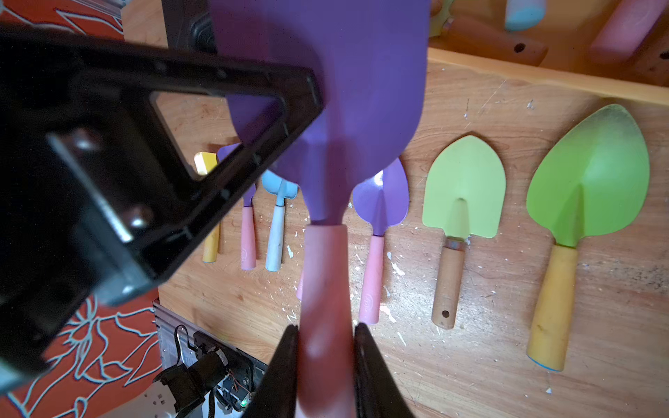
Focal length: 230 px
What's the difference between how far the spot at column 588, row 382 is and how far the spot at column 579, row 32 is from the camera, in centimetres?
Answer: 2.9 centimetres
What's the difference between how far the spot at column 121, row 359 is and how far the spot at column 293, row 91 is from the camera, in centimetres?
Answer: 54.7 centimetres
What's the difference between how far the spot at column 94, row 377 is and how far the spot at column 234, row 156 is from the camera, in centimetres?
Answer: 50.9 centimetres
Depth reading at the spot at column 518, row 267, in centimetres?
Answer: 23.8 centimetres
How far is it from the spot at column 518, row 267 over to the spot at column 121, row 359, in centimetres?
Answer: 91.6 centimetres
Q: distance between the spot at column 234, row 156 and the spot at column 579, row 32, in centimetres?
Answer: 29.0 centimetres
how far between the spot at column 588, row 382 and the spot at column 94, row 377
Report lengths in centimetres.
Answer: 94.6 centimetres
